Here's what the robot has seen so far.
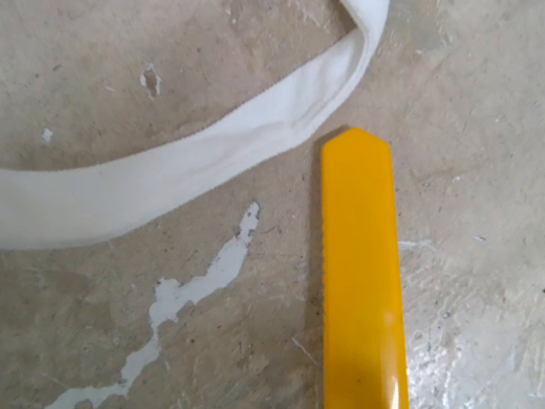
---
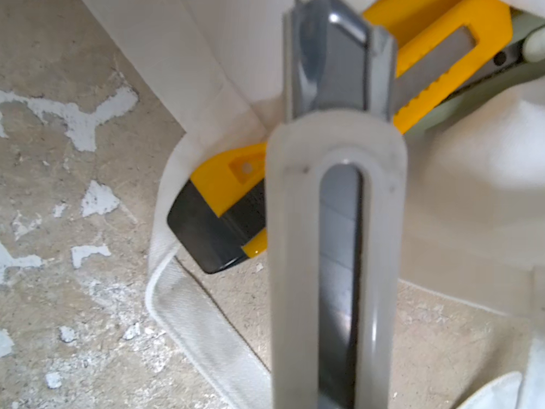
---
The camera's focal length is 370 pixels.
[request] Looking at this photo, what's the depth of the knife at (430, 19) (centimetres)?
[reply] Approximately 14.1cm.
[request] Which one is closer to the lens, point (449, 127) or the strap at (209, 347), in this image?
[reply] I'd say point (449, 127).
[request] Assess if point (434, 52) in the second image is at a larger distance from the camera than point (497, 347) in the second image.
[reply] No
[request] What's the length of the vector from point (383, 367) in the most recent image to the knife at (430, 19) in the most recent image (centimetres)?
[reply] It's about 12.7cm.
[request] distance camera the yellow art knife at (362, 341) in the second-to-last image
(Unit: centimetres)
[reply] Roughly 10.4cm.
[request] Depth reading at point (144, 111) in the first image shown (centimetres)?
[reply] About 13.8cm from the camera.
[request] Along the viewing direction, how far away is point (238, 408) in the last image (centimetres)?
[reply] Roughly 19.2cm from the viewpoint.
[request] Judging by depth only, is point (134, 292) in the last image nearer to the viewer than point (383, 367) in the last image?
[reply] No
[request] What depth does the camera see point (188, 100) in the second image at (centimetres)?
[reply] Estimated at 17.3cm.
